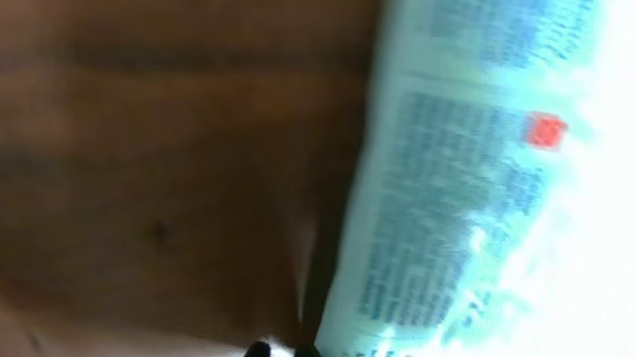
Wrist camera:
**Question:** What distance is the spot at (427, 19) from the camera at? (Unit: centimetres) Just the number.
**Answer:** 8.7

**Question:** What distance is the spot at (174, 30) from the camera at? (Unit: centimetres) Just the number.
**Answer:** 8.6

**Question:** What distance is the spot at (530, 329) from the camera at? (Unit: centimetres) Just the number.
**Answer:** 10.1

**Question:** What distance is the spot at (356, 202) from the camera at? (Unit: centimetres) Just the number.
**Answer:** 9.5

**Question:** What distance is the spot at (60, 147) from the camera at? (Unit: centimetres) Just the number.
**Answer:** 8.7

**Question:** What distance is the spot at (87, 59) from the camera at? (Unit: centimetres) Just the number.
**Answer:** 8.5

